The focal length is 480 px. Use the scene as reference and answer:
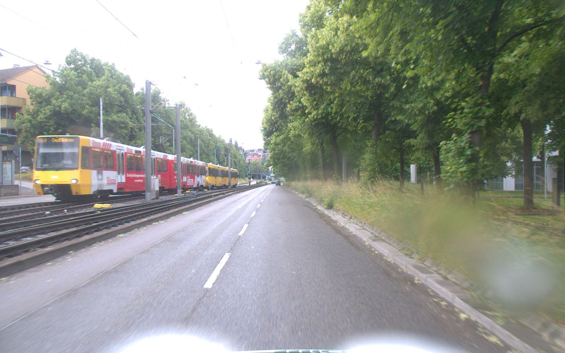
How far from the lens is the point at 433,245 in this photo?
8.15 meters

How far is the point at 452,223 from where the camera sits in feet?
26.6

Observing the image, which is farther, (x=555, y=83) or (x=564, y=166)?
(x=564, y=166)

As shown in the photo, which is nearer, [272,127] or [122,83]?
[272,127]

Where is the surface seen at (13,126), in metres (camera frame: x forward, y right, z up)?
(61.58, -35.51, 5.82)

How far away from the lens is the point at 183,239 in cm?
1150

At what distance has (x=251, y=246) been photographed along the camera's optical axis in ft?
34.1

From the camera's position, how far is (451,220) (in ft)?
28.0

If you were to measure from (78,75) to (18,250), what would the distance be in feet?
199

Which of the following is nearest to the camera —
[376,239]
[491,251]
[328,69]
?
[491,251]

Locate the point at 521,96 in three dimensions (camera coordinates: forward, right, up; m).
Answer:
(12.99, 6.41, 2.01)

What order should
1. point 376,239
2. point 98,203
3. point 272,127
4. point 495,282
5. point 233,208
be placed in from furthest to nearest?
point 272,127 → point 98,203 → point 233,208 → point 376,239 → point 495,282

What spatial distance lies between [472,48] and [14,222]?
14422mm

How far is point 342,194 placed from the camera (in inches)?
761

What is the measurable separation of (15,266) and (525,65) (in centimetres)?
1266

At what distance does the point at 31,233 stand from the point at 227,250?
5627 mm

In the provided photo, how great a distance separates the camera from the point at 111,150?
28.9 metres

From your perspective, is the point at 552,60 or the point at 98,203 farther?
the point at 98,203

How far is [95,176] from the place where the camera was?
1039 inches

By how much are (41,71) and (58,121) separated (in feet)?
36.1

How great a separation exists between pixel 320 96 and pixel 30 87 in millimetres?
57737

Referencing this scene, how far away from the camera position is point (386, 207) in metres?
12.8

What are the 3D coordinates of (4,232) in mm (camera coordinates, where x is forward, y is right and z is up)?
(12826, -7632, -1509)
